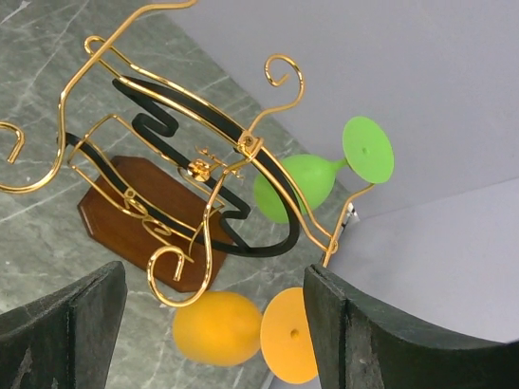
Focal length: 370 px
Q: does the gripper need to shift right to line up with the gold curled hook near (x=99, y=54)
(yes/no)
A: No
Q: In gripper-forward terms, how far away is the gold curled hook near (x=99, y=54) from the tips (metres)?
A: 0.177 metres
